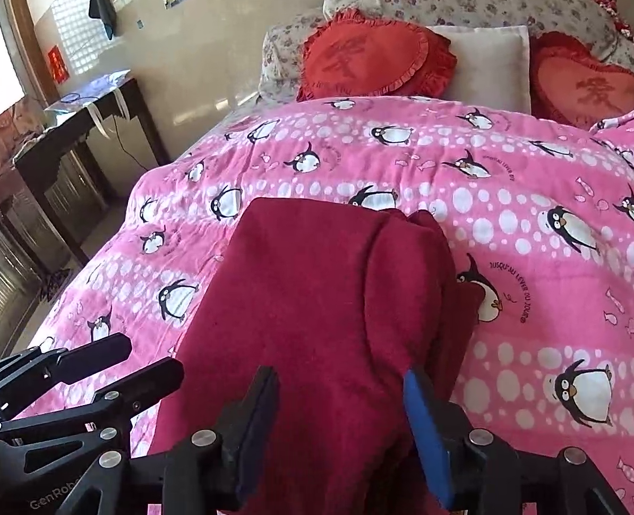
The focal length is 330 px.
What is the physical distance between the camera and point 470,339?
21.1cm

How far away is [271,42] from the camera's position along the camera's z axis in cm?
88.1

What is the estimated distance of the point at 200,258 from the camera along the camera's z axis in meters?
0.367

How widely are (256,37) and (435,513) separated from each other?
60.80 inches

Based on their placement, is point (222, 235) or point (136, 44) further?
point (136, 44)

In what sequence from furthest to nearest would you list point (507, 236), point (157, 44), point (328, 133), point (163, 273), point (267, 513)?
point (157, 44) → point (328, 133) → point (163, 273) → point (507, 236) → point (267, 513)

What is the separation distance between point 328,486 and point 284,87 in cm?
107.2

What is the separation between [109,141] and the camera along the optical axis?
5.816 feet

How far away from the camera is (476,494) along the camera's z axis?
52 millimetres

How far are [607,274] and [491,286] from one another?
110 mm

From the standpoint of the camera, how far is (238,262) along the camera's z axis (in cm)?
25.2

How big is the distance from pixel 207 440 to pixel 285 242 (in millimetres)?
192

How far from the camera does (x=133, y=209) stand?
532 millimetres

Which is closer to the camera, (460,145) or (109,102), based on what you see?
(460,145)

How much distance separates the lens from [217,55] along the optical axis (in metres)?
1.271

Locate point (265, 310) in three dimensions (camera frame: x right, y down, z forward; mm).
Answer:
(-34, 34, 210)

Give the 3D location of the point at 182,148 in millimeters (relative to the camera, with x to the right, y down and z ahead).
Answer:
(-785, -646, 1732)

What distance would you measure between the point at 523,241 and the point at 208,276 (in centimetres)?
31.2

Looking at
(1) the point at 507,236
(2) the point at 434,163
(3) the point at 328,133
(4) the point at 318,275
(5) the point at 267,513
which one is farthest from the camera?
(3) the point at 328,133

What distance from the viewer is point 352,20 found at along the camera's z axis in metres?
0.714

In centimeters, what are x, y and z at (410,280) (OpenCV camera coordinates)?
(5.5, 1.3, 18.9)

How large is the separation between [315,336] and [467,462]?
0.128m

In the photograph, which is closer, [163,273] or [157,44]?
[163,273]
